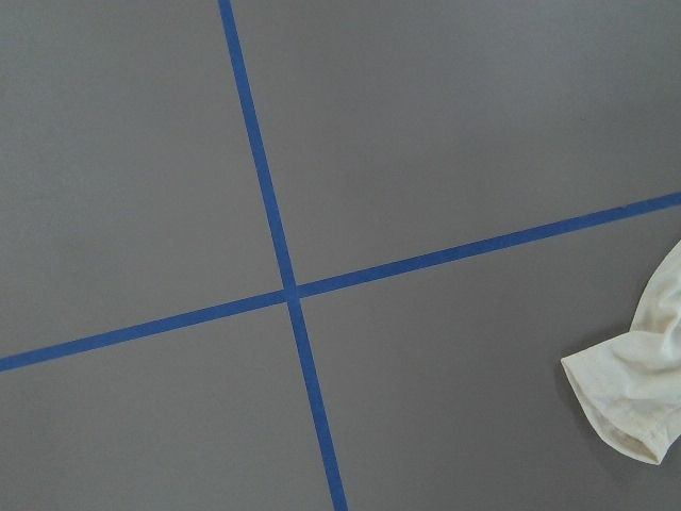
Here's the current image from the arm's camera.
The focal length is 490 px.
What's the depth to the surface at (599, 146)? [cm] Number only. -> 39.0
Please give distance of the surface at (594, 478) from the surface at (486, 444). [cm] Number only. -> 8.2
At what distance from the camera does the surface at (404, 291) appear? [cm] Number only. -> 37.9
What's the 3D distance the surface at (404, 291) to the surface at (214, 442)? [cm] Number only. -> 18.2
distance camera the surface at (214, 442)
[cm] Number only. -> 36.8
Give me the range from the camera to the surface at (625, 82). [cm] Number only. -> 39.6
